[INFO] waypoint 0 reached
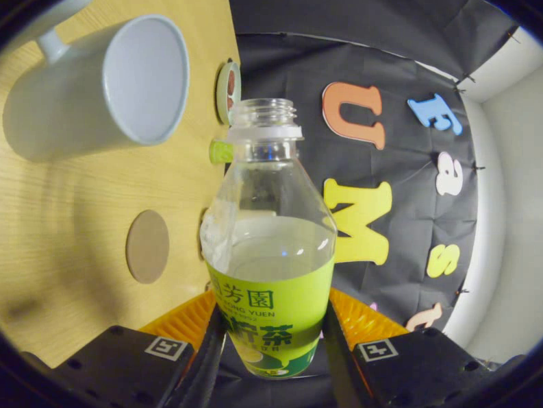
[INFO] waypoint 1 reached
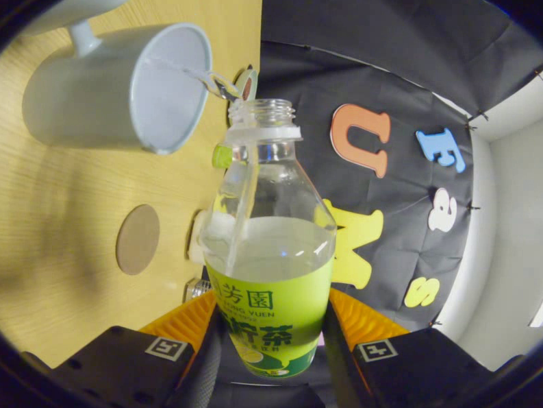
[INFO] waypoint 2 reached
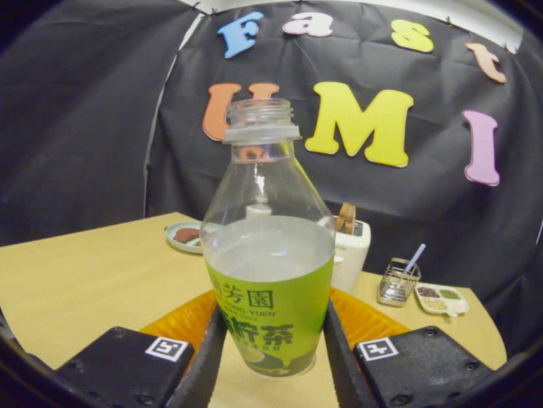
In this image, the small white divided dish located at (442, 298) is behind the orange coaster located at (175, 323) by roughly 0.283 m.
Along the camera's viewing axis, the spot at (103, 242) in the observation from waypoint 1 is 0.187 m out.
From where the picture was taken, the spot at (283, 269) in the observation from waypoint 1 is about 0.081 m away.
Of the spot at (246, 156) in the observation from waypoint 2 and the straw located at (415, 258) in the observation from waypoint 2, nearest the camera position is the spot at (246, 156) in the observation from waypoint 2.
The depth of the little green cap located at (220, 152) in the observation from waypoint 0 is 0.492 m.
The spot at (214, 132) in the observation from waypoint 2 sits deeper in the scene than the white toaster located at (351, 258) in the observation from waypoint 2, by 0.394 m.
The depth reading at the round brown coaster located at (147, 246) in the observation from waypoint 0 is 0.252 m.
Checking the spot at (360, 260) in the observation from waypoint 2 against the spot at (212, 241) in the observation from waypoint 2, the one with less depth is the spot at (212, 241) in the observation from waypoint 2.
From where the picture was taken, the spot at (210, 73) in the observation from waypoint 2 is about 0.811 m away.
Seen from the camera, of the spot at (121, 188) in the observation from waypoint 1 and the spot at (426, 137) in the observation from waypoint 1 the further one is the spot at (426, 137) in the observation from waypoint 1.
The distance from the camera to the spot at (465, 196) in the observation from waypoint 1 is 0.899 m.
